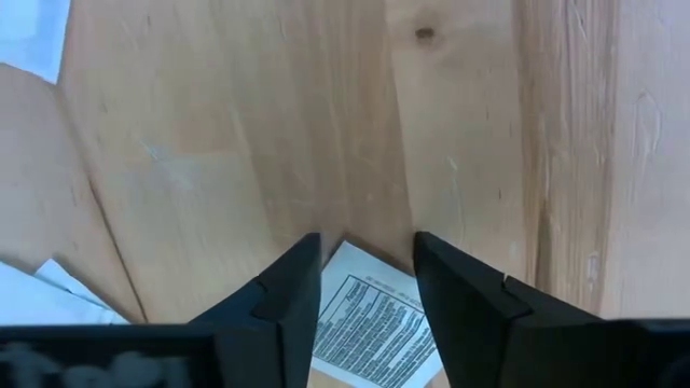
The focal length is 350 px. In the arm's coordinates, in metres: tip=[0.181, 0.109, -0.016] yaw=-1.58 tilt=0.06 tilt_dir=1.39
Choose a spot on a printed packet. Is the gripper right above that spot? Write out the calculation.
Printed packet: at (371, 317)
Where the gripper would land: (377, 250)
Offset right in the picture ~ -0.001 m
Offset up in the picture ~ -0.021 m
Picture right, in the arm's axes = (cos(yaw), sin(yaw)) = (cos(-1.58), sin(-1.58)) = (-0.009, -1.000)
Picture up, in the arm's axes = (-sin(yaw), cos(yaw)) = (1.000, -0.009)
Move = offset right * picture right + offset up * picture up = -0.001 * (-0.009, -1.000) + (-0.021) * (1.000, -0.009) = (-0.021, 0.001) m
New position = tip + move = (0.181, 0.109) + (-0.021, 0.001) = (0.160, 0.110) m
Distance to move = sqrt((-0.021)**2 + 0.001**2) = 0.021 m
Lined up (within 0.02 m)? 0.021 >= 0.02, so no
